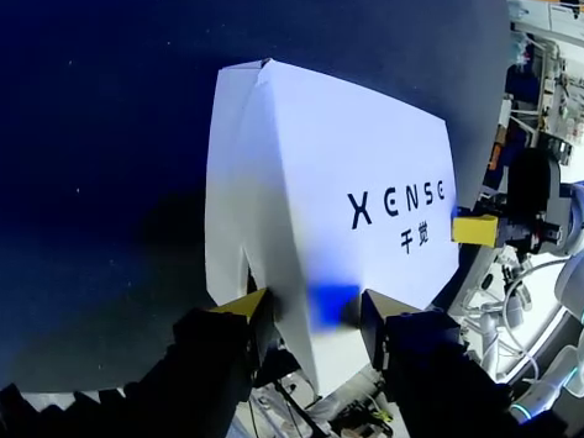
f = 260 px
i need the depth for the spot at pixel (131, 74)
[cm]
The range from the camera to the spot at pixel (131, 74) is 9.3 cm.
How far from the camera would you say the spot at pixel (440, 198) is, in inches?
Seen from the camera, the spot at pixel (440, 198) lies at a depth of 7.0 in.
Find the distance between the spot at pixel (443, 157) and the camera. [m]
In this image, the depth of the spot at pixel (443, 157) is roughly 0.184 m.
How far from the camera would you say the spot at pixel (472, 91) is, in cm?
Looking through the camera, the spot at pixel (472, 91) is about 30.1 cm away.
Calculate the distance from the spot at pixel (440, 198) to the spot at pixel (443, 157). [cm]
The 3D distance between the spot at pixel (440, 198) and the spot at pixel (443, 157) comes to 3.8 cm.
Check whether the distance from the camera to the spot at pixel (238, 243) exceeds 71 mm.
Yes.
